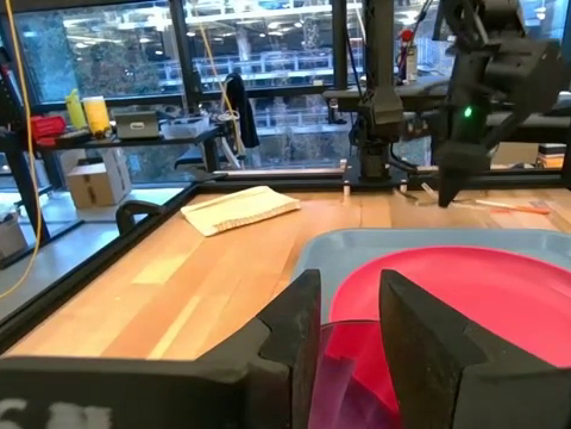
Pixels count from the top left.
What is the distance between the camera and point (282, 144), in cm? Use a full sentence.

Point (282, 144) has a depth from the camera of 335.9 cm.

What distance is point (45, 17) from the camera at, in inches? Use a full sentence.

Looking through the camera, point (45, 17) is about 132.3 in away.

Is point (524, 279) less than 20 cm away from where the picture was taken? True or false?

False

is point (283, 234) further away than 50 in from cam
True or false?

False

